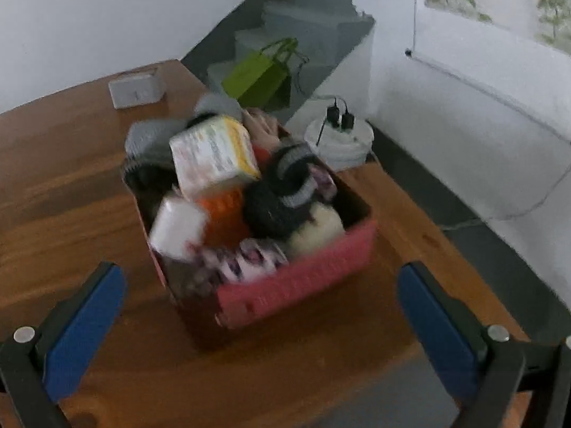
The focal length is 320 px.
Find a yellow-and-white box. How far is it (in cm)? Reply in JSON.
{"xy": [214, 153], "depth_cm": 23.0}
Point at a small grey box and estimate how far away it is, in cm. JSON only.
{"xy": [137, 90], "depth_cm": 62.4}
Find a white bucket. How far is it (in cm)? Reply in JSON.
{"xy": [337, 140], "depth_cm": 127.6}
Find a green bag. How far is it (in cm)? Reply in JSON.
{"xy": [264, 75], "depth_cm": 131.2}
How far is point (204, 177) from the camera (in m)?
0.23
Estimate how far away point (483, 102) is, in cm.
87.2
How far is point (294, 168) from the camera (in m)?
0.24
